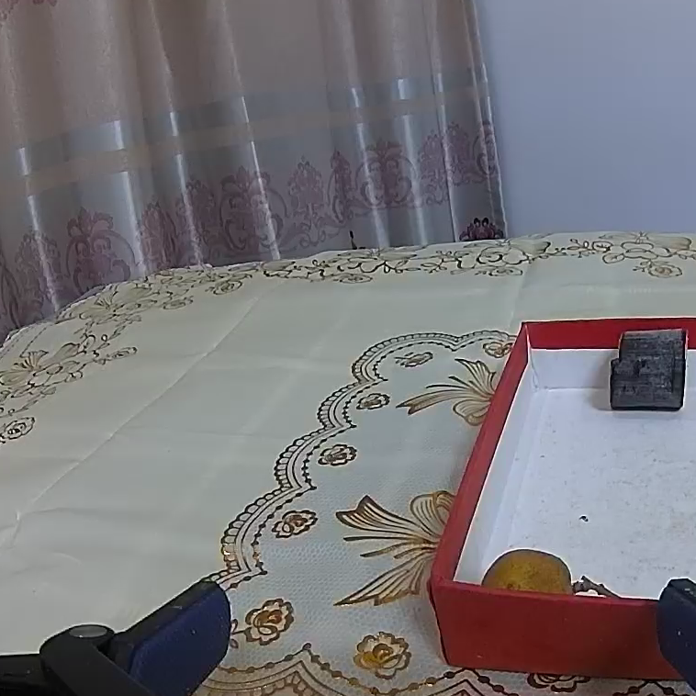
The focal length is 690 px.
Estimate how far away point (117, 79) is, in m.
0.72
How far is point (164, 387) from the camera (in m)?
0.41
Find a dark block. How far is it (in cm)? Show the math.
Pixel: (646, 374)
Endpoints: (647, 409), (648, 330)
Size in pixels = √((648 − 647)² + (409 − 330)²) = 79 px
Actual size ≈ 3.5 cm
Depth = focal length × actual size ÷ size in pixels = 690 × 3.5 ÷ 79 = 30.6 cm
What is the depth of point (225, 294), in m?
0.56
